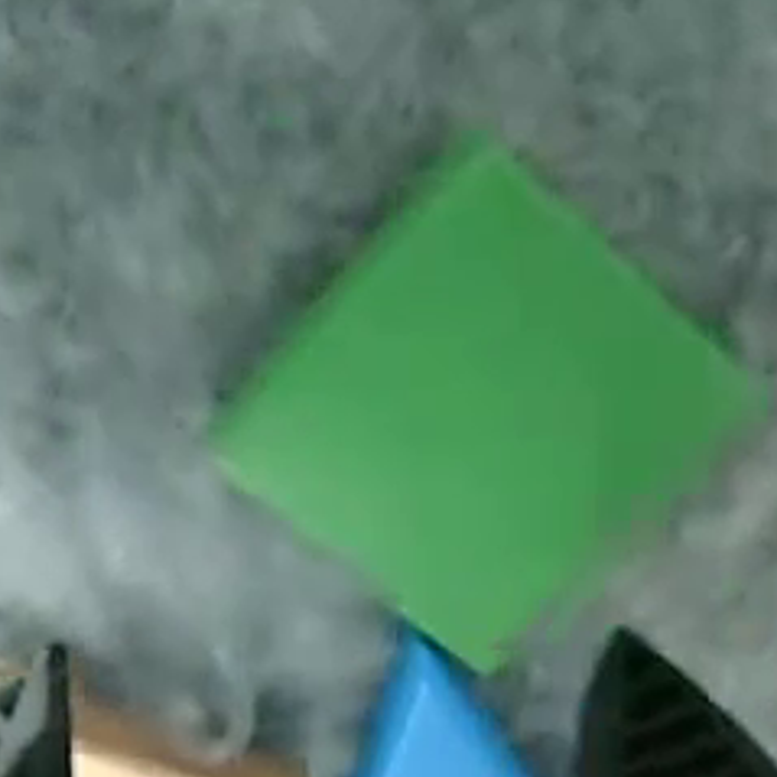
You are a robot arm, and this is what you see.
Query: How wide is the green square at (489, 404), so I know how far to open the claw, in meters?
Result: about 0.038 meters
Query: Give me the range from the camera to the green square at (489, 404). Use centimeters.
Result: about 13.7 centimeters
